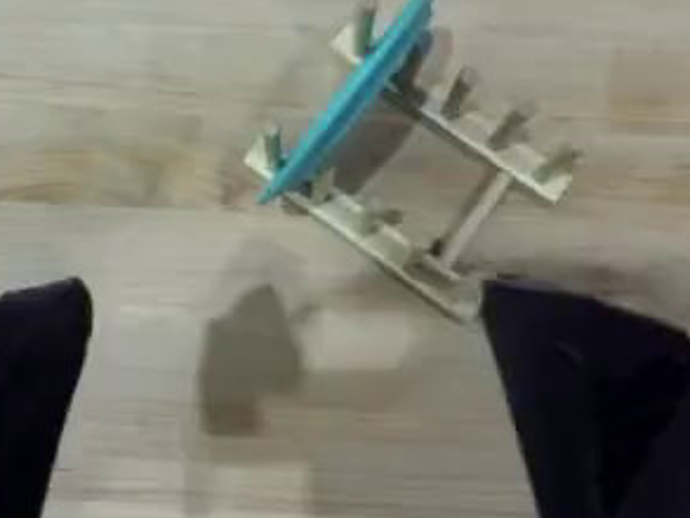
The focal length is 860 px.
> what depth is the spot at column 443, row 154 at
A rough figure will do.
41 cm.
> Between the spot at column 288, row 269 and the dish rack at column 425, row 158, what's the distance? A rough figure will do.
8 cm.
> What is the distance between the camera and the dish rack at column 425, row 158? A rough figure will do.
41 cm.
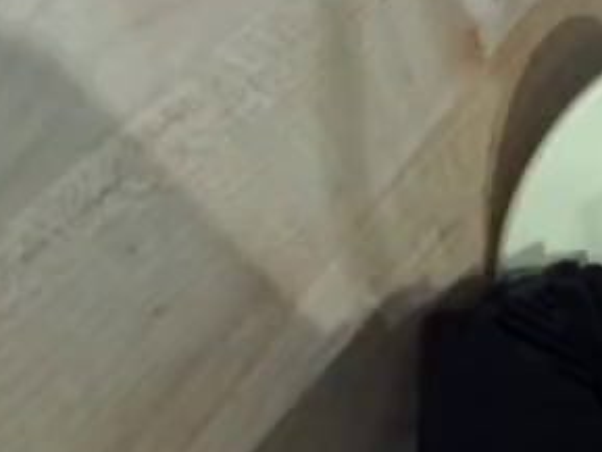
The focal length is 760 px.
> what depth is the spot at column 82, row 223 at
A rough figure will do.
11 cm.
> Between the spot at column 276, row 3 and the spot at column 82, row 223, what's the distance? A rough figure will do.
5 cm.
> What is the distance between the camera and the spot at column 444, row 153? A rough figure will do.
17 cm.
